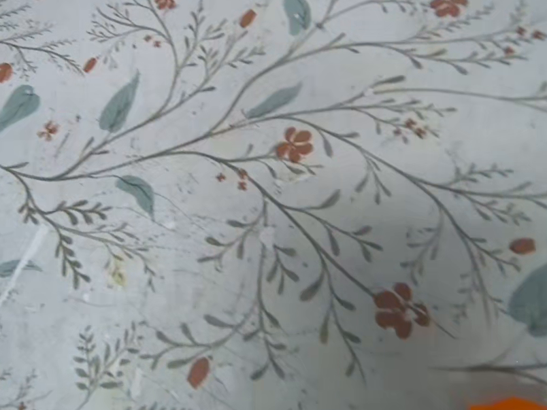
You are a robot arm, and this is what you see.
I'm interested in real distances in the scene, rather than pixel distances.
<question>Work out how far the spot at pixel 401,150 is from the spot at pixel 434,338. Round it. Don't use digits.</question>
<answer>seven centimetres</answer>
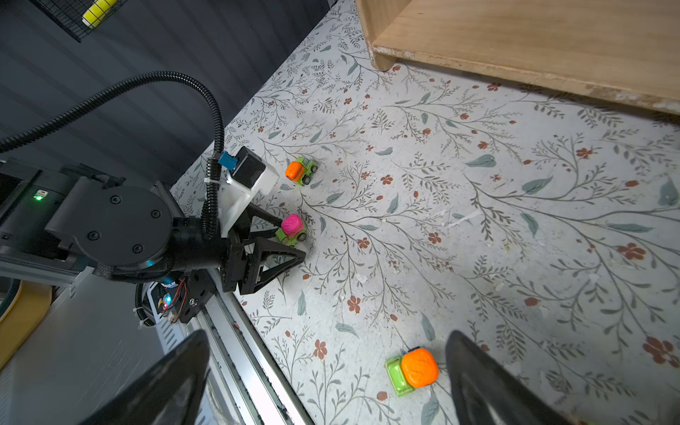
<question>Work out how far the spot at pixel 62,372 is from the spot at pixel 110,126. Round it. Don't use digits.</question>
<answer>forty-seven centimetres</answer>
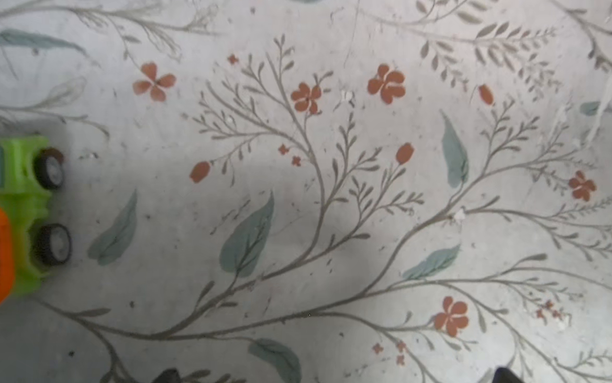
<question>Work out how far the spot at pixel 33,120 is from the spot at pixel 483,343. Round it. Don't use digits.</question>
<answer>nineteen centimetres</answer>
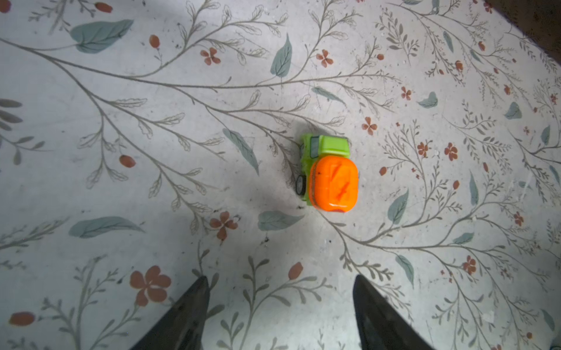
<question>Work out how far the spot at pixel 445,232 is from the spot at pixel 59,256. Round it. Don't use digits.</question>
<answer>twenty-six centimetres</answer>
